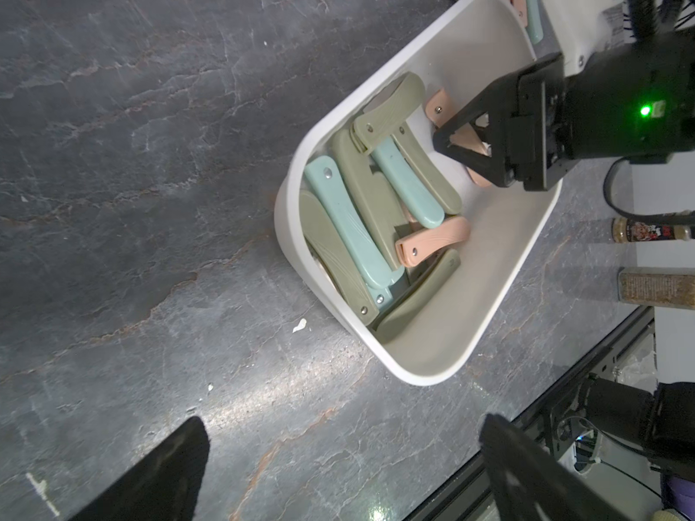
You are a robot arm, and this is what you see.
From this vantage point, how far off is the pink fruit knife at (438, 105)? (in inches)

9.8 inches

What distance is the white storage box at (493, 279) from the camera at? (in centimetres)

21.8 centimetres

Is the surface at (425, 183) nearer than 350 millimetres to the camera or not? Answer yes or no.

yes

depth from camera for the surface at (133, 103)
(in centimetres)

15.4 centimetres

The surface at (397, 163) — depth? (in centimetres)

20.9 centimetres

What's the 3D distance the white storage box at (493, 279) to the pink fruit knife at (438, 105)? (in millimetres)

143 millimetres

